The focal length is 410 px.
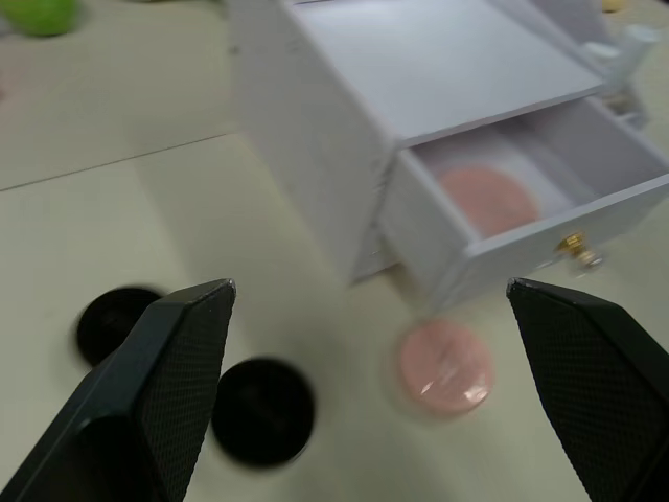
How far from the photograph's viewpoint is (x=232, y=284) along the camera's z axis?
0.327 ft

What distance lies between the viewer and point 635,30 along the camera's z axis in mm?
280

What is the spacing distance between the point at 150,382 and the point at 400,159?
143mm

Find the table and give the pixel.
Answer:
(124, 219)

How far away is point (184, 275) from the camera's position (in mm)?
266

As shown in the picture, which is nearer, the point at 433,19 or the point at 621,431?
the point at 621,431

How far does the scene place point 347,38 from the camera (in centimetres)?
22.3

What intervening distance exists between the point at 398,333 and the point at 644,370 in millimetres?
199

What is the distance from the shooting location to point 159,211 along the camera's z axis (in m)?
0.295

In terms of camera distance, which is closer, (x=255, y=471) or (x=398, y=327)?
(x=255, y=471)

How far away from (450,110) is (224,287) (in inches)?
5.83

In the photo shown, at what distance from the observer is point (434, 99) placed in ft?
0.647

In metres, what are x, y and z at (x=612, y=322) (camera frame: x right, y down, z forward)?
(0.048, 0.012, 0.071)

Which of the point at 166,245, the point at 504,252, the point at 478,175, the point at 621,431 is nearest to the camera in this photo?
the point at 621,431

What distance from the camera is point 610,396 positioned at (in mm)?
65

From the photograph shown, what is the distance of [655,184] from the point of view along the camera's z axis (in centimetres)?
19.3

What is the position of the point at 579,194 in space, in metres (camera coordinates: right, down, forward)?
(0.142, -0.033, 0.235)

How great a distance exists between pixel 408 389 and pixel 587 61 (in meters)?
0.214
